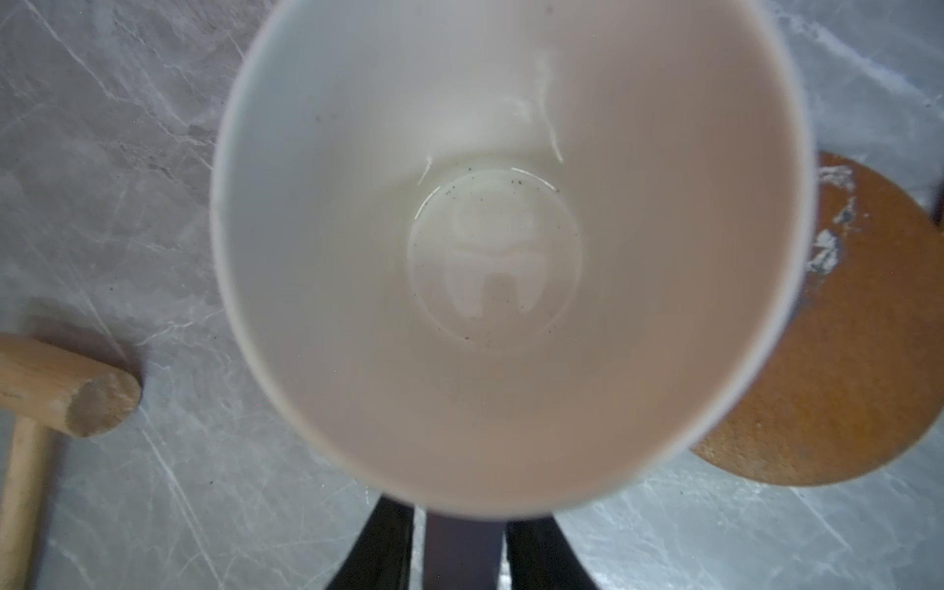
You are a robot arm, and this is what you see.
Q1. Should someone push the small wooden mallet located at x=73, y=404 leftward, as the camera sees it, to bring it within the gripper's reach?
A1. no

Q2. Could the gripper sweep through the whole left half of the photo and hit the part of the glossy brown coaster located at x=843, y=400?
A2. no

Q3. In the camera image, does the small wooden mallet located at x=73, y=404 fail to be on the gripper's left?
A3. no

